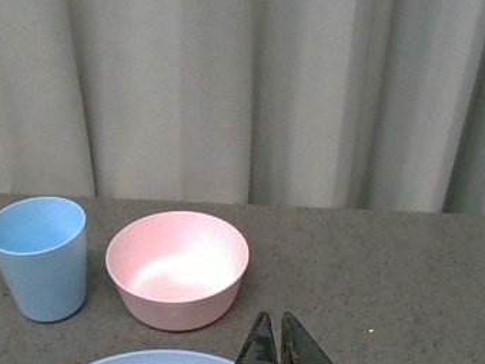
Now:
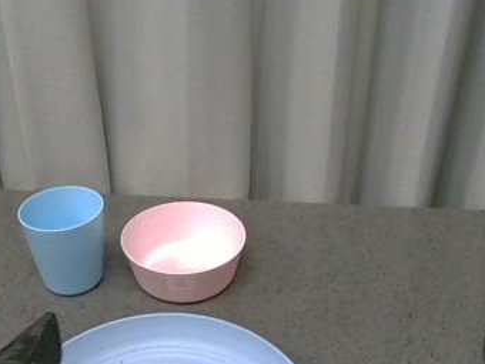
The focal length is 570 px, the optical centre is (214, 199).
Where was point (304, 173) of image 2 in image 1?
[310, 175]
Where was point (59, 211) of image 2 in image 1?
[34, 228]
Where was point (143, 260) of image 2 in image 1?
[131, 282]
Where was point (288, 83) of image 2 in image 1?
[294, 75]
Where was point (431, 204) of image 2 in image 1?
[448, 208]
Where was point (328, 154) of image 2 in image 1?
[338, 155]
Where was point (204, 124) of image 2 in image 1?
[199, 122]
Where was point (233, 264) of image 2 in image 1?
[234, 288]
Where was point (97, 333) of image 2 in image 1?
out of view
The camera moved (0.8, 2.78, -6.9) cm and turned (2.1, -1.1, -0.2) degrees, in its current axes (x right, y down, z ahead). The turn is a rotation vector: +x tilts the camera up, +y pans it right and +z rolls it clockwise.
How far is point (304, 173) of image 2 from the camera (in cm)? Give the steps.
Same point in image 1: (310, 175)
Lens distortion: small
With the camera's turn undone = (310, 175) rotated by (-2.1, 1.1, 0.2) degrees = (321, 196)
Disparity in y = 196 - 173 = 23 px
Pixels from centre = 196 - 199 = -3 px
Depth = (focal length · move down - pixels from centre · move ahead) / disparity = (570 · 2.78 - (-3) · (-6.9)) / 23 = (1584.6 - 20.7) / 23 = 1563.9 / 23 = 68.0 cm
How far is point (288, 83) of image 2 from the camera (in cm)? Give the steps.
Same point in image 1: (294, 75)
Lens distortion: small
With the camera's turn undone = (294, 75) rotated by (-2.1, 1.1, 0.2) degrees = (305, 97)
Disparity in x = 305 - 288 = 17 px
Pixels from centre = 305 - 214 = 91 px
Depth = (focal length · move right - pixels from centre · move ahead) / disparity = (570 · 0.8 - 91 · (-6.9)) / 17 = (456 - (-627.9)) / 17 = 1083.9 / 17 = 63.8 cm
